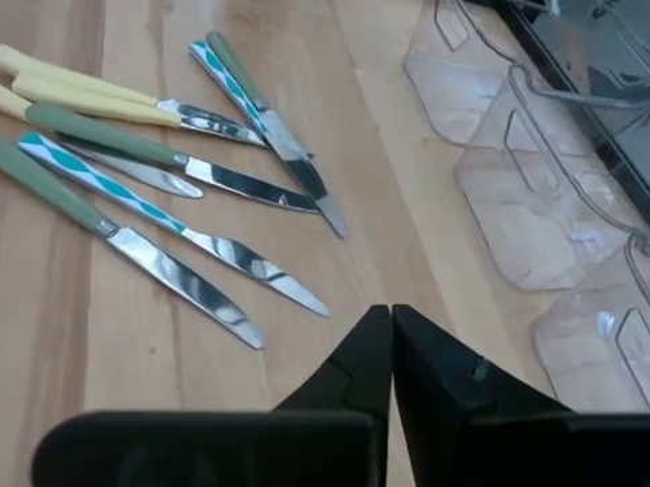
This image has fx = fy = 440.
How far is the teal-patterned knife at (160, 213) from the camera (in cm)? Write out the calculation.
True span ~ 21.8 cm
Opposite edges: (22, 138), (320, 300)
Span in the image = sqrt((320 - 22)**2 + (300 - 138)**2) = 339 px
Depth = focal length * true span / span in the image = 440 * 21.8 / 339 = 28.3 cm
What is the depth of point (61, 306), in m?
0.241
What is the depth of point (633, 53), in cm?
53.0
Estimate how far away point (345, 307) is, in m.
0.301
